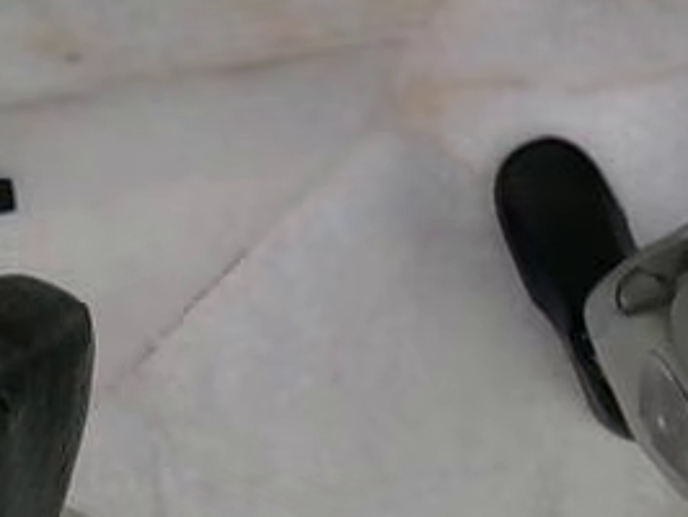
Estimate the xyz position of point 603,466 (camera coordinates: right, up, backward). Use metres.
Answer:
(0.159, -0.127, -0.647)

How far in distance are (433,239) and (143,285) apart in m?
0.181

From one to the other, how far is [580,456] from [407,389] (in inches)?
4.47

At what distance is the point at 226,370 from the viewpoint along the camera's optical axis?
65.9 cm

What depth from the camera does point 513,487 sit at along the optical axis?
0.652 m

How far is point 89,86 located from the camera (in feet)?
2.151

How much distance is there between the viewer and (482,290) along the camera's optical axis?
2.112 ft

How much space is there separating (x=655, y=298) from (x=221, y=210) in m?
0.340

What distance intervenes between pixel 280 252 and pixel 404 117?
0.111 metres

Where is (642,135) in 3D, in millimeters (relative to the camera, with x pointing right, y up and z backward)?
(178, 73, -630)

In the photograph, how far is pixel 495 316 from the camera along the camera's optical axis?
644 millimetres

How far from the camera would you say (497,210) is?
0.636 metres

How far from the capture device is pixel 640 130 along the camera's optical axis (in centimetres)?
63.0

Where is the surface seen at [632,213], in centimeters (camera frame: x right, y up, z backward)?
(17.3, 2.7, -63.5)

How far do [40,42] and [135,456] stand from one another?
0.865 feet

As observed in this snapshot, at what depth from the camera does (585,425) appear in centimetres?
64.5

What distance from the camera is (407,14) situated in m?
0.635

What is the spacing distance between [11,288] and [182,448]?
58.4cm
